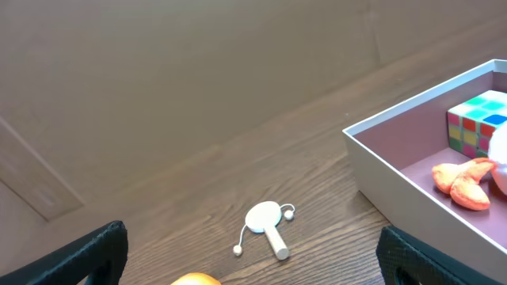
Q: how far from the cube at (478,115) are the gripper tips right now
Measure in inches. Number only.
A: 12.1
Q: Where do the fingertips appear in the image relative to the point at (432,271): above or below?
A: above
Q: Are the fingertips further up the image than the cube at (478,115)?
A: no
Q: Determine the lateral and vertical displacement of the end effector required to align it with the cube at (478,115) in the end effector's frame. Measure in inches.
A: right: 9.5 / down: 0.9
